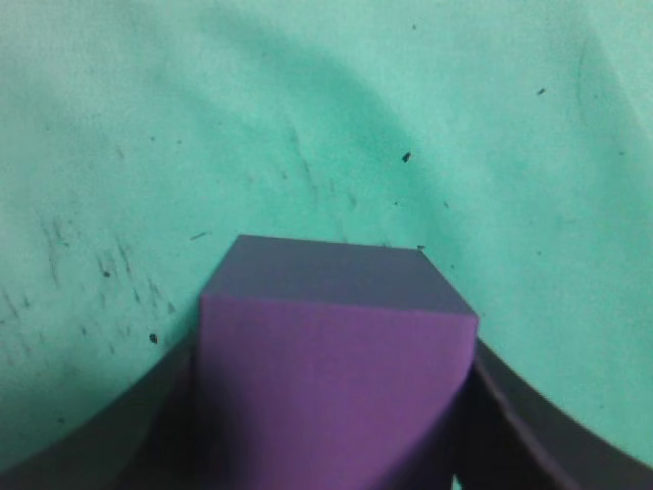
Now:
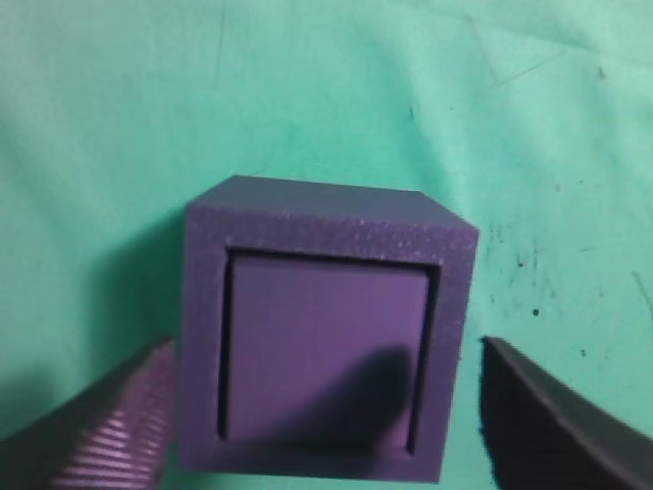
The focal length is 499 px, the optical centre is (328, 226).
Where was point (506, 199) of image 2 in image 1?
[51, 181]
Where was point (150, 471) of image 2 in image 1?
on the gripper
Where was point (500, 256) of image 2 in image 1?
[72, 267]
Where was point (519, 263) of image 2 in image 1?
[104, 272]
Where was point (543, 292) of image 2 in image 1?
[153, 308]
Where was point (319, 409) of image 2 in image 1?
out of view
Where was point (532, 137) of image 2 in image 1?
[56, 81]
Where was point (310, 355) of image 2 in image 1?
out of view
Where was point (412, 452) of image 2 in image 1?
out of view
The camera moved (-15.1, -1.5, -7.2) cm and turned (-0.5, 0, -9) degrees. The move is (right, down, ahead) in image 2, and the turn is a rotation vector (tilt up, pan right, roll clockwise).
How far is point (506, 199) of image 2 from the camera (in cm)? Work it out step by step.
Same point in image 1: (51, 181)
Lens distortion: small
Corrected for the turn = (51, 181) rotated by (0.5, 0, 9) degrees = (61, 134)
Parallax in x = 61 - 506 = -445 px
Pixels from centre = 61 - 328 = -267 px
Depth = (focal length · move right - pixels from centre · move ahead) / parallax = (499 · (-15.1) - (-267) · (-7.2)) / (-445) = (-7534.9 - 1922.4) / (-445) = -9457.3 / (-445) = 21.3 cm
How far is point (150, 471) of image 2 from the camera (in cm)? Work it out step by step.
Same point in image 1: it moves with the camera, so can't triangulate
Estimated depth ≈ 10.1 cm
